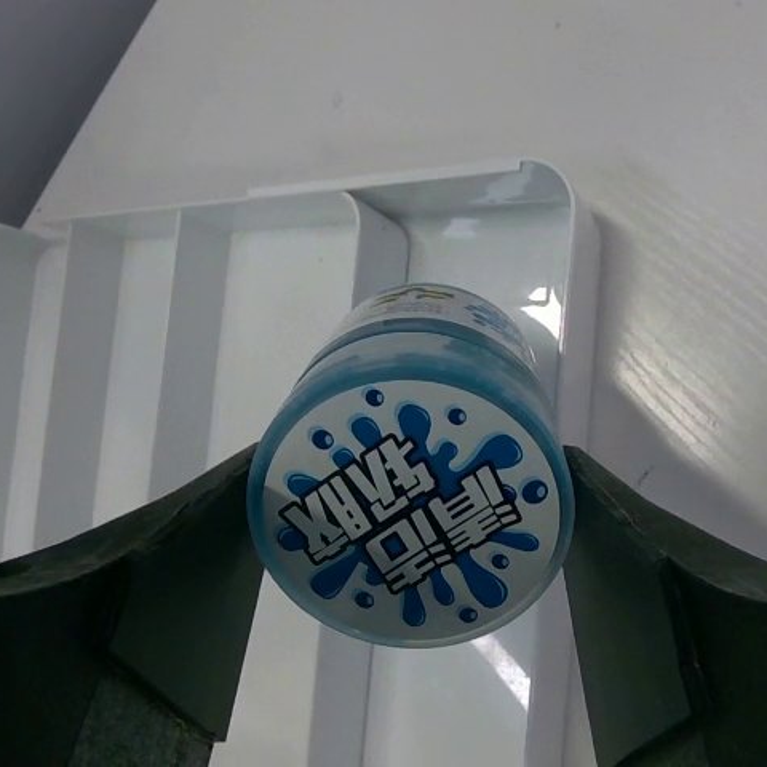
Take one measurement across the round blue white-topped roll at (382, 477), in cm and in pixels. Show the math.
True span ≈ 5.8 cm
Opposite edges: (250, 514), (553, 430)
Apparent span = sqrt((553 - 250)^2 + (514 - 430)^2) = 314 px
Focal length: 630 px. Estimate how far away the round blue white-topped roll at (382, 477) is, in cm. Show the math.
Distance from the camera = focal length * true span / apparent span = 630 * 5.8 / 314 = 11.6 cm
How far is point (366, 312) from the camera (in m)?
0.151
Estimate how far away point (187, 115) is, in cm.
33.5
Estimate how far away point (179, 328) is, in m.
0.289
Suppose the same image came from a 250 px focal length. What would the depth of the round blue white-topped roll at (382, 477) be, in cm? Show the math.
Distance from the camera = focal length * true span / apparent span = 250 * 5.8 / 314 = 4.6 cm
